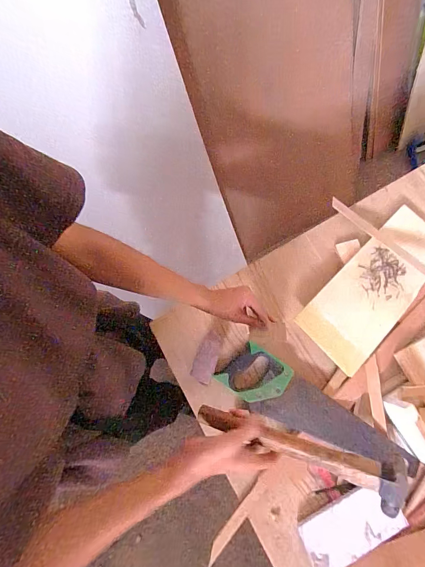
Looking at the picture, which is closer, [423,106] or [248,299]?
[248,299]

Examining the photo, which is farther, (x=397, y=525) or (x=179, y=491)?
(x=397, y=525)

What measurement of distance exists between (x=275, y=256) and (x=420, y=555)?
0.64 meters

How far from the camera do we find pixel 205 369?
2.232 feet

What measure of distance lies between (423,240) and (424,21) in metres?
1.14

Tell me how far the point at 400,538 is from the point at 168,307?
2.149 feet

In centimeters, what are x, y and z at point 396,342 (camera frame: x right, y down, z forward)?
(43.5, 13.7, 66.0)

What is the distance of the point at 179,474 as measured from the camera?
40.9cm

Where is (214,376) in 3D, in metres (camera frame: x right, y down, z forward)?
(0.013, 0.200, 0.675)

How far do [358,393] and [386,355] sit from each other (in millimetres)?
112

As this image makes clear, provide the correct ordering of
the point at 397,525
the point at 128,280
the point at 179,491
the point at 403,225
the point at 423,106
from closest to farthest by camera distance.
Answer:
the point at 179,491
the point at 128,280
the point at 397,525
the point at 403,225
the point at 423,106

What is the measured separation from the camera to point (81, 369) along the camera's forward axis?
0.43m

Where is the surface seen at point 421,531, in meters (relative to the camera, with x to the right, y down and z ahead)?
(0.406, 0.473, 0.564)

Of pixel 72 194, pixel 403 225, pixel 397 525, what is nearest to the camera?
pixel 72 194

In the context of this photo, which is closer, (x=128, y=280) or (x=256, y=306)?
(x=128, y=280)

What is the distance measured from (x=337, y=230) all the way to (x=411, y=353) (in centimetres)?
33.4

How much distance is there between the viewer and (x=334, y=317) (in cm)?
65.5

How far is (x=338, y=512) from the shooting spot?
0.60m

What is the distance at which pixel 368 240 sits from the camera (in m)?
0.69

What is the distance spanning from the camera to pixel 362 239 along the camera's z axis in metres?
0.70

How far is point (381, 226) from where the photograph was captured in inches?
27.50

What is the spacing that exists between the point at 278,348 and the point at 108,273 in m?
0.40

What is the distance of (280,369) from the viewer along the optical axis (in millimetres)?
660
